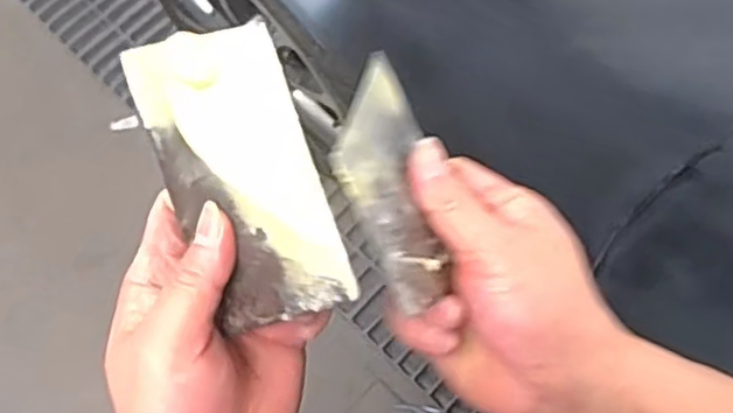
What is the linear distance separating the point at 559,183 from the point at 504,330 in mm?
470

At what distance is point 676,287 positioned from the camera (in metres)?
0.730

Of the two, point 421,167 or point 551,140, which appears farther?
point 551,140

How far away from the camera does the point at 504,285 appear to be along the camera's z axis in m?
0.310

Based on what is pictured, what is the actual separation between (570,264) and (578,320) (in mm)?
23

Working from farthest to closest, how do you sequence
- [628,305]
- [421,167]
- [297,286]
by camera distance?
[628,305] > [421,167] > [297,286]

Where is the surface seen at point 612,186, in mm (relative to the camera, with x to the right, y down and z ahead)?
(227, -19, 721)

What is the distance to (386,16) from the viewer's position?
0.779 metres

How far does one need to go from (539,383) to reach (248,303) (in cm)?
12.2

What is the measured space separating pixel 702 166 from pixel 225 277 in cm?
47.0

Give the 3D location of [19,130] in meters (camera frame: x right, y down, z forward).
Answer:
(-0.759, -0.167, 1.686)

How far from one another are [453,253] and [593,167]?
446mm

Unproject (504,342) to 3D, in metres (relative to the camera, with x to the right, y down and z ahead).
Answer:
(0.055, 0.054, 0.309)

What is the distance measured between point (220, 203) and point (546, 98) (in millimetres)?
498

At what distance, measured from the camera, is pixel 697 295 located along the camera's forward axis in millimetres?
712

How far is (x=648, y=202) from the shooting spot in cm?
70.1

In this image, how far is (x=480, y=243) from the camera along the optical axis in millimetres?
316

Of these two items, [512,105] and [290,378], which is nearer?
[290,378]

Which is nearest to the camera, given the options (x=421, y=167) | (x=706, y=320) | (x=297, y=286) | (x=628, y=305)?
(x=297, y=286)

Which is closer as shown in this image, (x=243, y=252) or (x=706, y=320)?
(x=243, y=252)

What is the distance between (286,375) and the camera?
332 millimetres

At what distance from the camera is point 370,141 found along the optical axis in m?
0.308

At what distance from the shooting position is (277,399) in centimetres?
32.6
